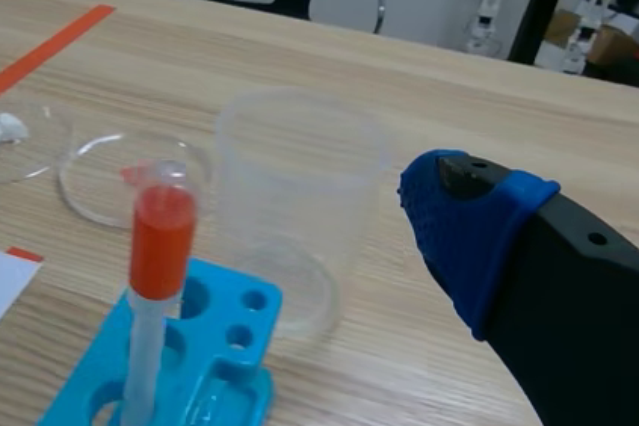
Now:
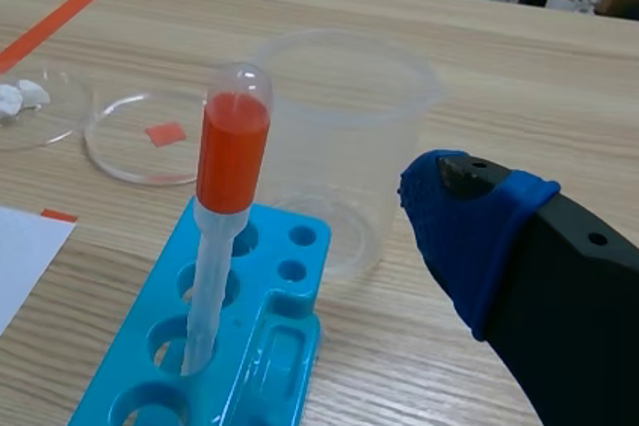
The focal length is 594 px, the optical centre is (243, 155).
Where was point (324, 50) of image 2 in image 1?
[294, 109]
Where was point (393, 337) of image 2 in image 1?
[346, 398]
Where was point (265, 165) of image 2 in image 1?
[227, 222]
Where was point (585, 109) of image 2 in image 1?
[557, 171]
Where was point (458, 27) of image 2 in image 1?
[439, 81]
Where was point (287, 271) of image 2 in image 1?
[235, 335]
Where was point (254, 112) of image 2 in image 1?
[181, 208]
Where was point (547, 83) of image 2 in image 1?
[522, 143]
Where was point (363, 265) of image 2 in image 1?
[322, 322]
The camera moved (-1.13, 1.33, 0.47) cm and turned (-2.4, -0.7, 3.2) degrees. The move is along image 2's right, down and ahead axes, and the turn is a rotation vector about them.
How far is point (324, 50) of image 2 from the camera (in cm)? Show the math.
Same point in image 1: (294, 109)
Lens distortion: small
With the camera's turn undone = (294, 109) rotated by (2.4, 0.7, -3.2) degrees = (298, 81)
Parallax in y = 81 - 50 = 31 px
Pixels from centre = 81 - 155 = -74 px
Depth = (focal length · move down - pixels from centre · move ahead) / parallax = (594 · 1.33 - (-74) · 0.47) / 31 = (790.02 - (-34.78)) / 31 = 824.8 / 31 = 26.6 cm
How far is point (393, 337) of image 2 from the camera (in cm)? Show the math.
Same point in image 1: (346, 398)
Lens distortion: small
With the camera's turn undone = (346, 398) rotated by (2.4, 0.7, -3.2) degrees = (364, 364)
Parallax in x = 364 - 393 = -29 px
Pixels from centre = 364 - 243 = 121 px
Depth = (focal length · move right - pixels from centre · move ahead) / parallax = (594 · (-1.13) - 121 · 0.47) / (-29) = (-671.22 - 56.87) / (-29) = -728.09 / (-29) = 25.1 cm
